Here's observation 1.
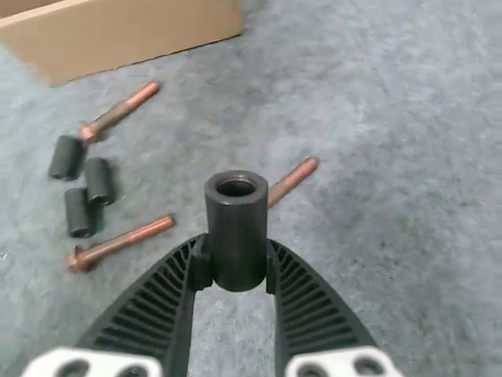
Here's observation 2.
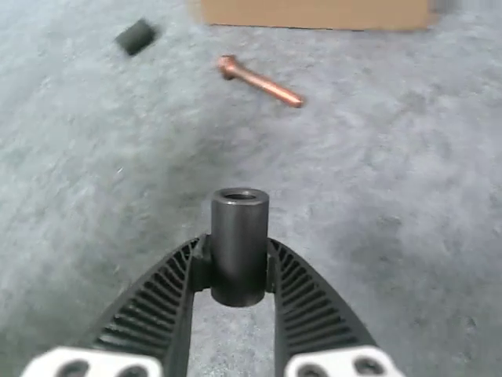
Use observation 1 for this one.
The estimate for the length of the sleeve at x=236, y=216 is 4cm.
